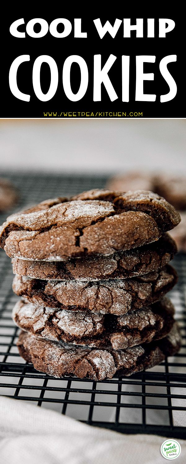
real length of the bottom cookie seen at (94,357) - 64 mm
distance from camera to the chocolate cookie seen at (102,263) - 219 mm
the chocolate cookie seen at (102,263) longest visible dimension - 61 mm
